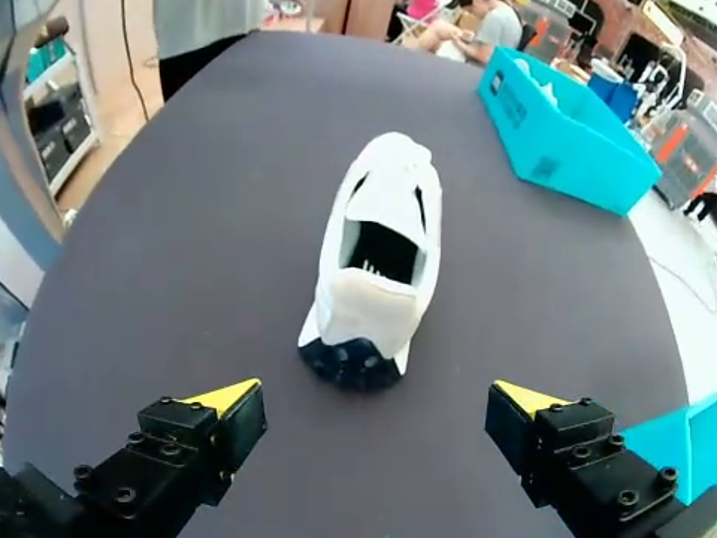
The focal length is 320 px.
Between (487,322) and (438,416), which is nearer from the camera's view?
(438,416)

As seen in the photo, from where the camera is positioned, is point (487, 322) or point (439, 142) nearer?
point (487, 322)

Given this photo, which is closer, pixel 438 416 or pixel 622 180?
pixel 438 416

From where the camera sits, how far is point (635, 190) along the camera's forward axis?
41.8cm

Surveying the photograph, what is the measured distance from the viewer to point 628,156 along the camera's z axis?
1.195ft

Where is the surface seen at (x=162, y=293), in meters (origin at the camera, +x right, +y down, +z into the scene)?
(-0.196, 0.024, 0.270)

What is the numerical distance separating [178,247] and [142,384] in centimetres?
14.9

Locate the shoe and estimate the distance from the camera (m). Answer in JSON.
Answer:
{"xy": [380, 254], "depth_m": 0.258}

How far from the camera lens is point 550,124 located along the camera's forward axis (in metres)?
0.37

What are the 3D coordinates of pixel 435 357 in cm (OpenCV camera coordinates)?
(7.1, 8.3, 27.8)

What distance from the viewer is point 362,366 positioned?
0.680ft

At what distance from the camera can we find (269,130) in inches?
16.86

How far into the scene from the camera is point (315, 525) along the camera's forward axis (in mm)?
185

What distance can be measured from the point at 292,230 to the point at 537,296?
0.29 m

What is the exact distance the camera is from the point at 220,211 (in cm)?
33.4

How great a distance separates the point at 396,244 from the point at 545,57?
559.2 cm

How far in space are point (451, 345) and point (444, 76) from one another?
0.69m

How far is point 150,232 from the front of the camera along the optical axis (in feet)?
1.00
